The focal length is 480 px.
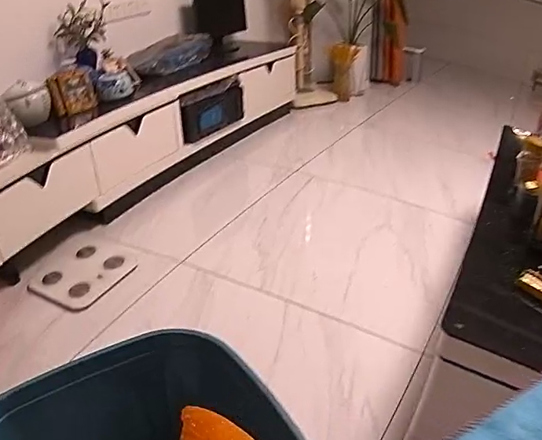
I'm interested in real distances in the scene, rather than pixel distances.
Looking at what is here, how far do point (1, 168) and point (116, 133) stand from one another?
0.433 meters

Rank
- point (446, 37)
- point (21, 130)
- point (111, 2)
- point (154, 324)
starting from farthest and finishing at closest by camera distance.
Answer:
point (446, 37) > point (111, 2) > point (21, 130) > point (154, 324)

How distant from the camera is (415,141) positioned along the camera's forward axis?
2.453m

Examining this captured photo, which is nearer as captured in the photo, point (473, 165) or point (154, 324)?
point (154, 324)

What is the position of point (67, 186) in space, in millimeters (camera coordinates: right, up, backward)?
(-649, 138, -1480)

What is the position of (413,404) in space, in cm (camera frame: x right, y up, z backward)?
(33.5, -40.5, -101.6)

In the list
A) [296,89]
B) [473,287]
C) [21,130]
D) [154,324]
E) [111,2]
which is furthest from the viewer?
[296,89]

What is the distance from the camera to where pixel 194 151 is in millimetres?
2050

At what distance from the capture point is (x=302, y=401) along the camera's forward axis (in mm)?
1024

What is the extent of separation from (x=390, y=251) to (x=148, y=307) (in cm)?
79.2

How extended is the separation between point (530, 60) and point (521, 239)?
12.041ft

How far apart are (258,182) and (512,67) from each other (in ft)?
10.417

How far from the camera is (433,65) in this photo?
4.117m

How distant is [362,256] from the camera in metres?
1.535

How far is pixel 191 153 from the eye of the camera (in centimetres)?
203.0

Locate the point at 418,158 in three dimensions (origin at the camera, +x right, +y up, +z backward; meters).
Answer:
(0.699, 0.327, -2.255)

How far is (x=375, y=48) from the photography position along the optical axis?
3.212m

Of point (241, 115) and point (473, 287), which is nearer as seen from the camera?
point (473, 287)

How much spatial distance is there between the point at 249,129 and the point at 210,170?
48.5cm

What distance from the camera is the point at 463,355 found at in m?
0.667

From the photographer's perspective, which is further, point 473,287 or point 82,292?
point 82,292

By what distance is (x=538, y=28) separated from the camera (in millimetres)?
3552

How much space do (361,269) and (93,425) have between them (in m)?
1.237
